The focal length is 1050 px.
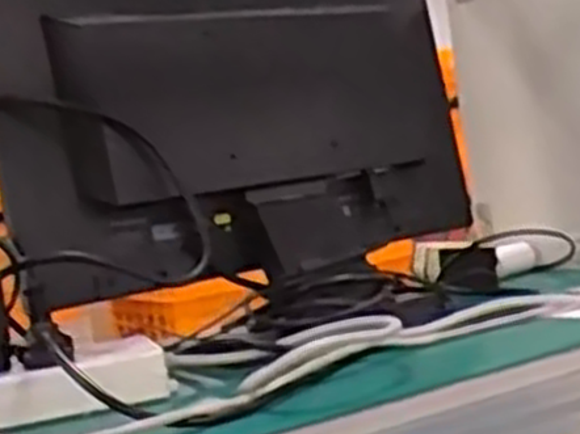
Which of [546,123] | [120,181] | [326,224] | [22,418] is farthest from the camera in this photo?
[546,123]

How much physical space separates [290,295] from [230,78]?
180 mm

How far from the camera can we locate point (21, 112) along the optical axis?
77.9 cm

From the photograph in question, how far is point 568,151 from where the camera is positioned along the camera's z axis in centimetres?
103.4

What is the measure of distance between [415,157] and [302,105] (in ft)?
0.410

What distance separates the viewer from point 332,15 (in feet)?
2.955

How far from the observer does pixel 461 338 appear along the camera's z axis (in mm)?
748

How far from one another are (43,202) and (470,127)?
507mm

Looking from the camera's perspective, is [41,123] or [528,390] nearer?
[528,390]

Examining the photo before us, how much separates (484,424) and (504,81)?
0.532m

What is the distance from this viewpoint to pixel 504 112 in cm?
109.4

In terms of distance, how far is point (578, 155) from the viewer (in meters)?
1.025

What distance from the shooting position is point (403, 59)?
0.939 meters

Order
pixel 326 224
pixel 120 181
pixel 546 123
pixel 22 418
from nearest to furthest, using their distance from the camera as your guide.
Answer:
pixel 22 418 → pixel 120 181 → pixel 326 224 → pixel 546 123

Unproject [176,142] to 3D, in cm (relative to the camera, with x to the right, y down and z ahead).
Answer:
(-8.4, -5.6, 78.5)

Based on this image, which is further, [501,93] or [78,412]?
[501,93]

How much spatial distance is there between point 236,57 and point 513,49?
1.159 ft

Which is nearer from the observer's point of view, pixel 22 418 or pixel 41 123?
pixel 22 418

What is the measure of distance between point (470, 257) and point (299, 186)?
20.3cm

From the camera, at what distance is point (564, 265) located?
1027 mm

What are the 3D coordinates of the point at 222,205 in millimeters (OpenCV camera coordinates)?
(-52, -9, 813)

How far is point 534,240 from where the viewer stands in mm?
1047

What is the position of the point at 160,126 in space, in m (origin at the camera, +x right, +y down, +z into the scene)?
(-0.095, -0.067, 0.780)
